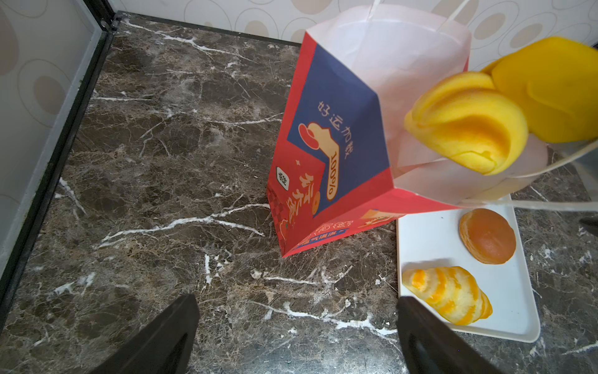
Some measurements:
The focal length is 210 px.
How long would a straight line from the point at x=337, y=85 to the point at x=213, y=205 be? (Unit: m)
Straight line: 0.292 m.
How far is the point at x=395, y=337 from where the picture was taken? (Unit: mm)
About 329 mm from the camera.
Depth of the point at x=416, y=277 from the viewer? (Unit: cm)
Its depth is about 34.0 cm.
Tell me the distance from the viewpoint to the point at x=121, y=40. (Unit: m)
Depth: 0.411 m.
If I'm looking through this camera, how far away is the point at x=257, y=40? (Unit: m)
0.478 m, roughly.
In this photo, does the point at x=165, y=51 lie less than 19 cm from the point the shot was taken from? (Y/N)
N.
